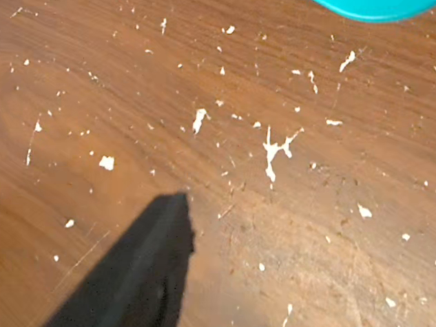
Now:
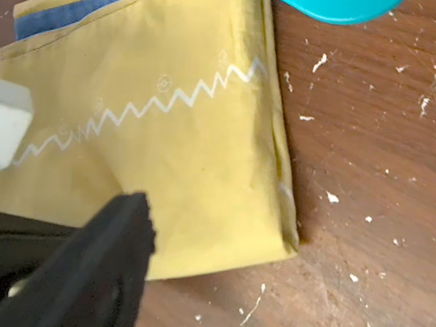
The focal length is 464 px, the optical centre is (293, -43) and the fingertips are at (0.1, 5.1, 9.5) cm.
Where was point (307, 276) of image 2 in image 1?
[338, 298]
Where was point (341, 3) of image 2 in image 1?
out of view
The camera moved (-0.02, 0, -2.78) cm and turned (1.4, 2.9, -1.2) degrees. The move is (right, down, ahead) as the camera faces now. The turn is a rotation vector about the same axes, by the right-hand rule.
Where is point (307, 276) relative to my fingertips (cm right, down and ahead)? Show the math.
In image 1: (338, 298)
Lens distortion: small
With the camera's turn undone = (338, 298) rotated by (-1.4, -2.9, 1.2) degrees = (308, 315)
Parallax in y = 315 - 276 = 39 px
Pixels from centre = 315 - (-43) = 358 px
Depth = (focal length × move down - pixels from centre × move ahead) / parallax = (464 × 0 - 358 × (-2.78)) / 39 = (0 - (-995.24)) / 39 = 995.24 / 39 = 25.5 cm
Right of the camera ≈ 0.7 cm
Down from the camera ≈ 16.4 cm
From the fingertips = (right, down, depth) - fingertips = (0.7, 16.4, 25.5) - (0.1, 5.1, 9.5) = (0.6, 11.3, 16.0) cm
Between the fingers? no
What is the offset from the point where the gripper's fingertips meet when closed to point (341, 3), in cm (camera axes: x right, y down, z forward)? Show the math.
In image 1: out of view, so can't triangulate
Depth by eye ≈ 17.7 cm
Right of the camera ≈ 1.8 cm
Down from the camera ≈ 1.6 cm
From the fingertips = (right, down, depth) - fingertips = (1.8, 1.6, 17.7) - (0.1, 5.1, 9.5) = (1.7, -3.5, 8.2) cm
Between the fingers? no
